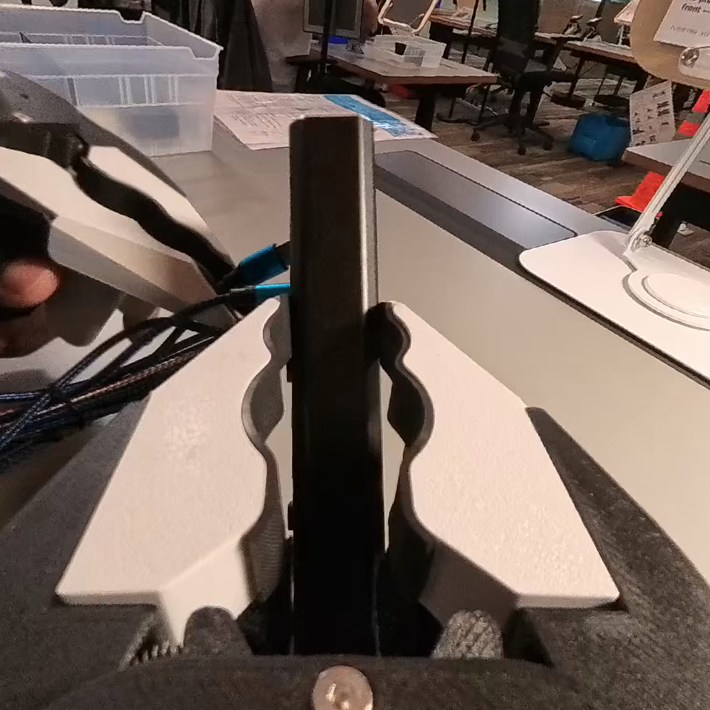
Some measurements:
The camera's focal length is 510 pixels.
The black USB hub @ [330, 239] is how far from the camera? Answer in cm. 13.7 centimeters
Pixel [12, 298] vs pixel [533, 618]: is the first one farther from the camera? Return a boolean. True
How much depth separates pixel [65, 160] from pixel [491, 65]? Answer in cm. 367.3 centimeters
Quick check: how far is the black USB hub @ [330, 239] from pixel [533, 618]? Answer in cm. 10.1 centimeters
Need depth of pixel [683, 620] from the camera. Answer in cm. 6.4 centimeters
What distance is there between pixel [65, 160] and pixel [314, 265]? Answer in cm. 14.0 centimeters
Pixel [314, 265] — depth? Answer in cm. 13.6 centimeters
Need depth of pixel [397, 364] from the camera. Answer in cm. 10.7 centimeters
